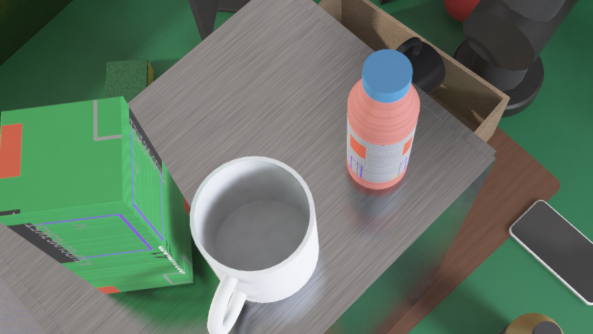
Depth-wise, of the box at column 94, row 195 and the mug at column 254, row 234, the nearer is the box.
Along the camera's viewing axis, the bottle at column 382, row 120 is forty-five centimetres out.
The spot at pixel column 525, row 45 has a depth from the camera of eighty-nine centimetres.
